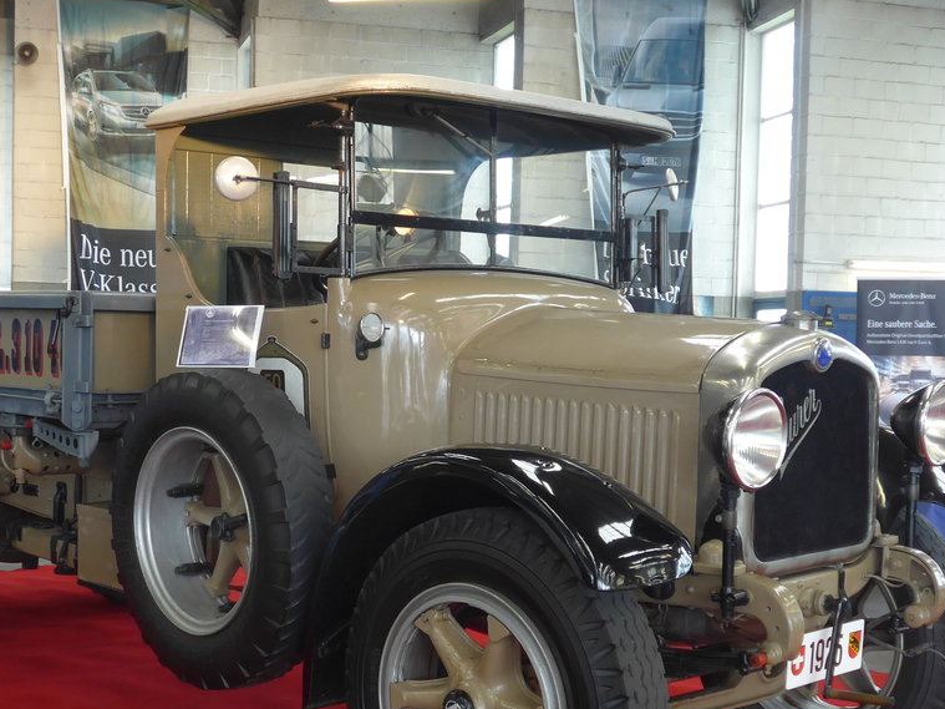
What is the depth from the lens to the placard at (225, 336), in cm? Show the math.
Edge pixels: (181, 336), (260, 336)
Actual size parallel to the image plane ≈ 25.9 cm
Size in pixels = 260 - 181 = 79 px
Focal length ≈ 1470 px
Depth = focal length × actual size / size in pixels = 1470 × 25.9 / 79 = 481.9 cm
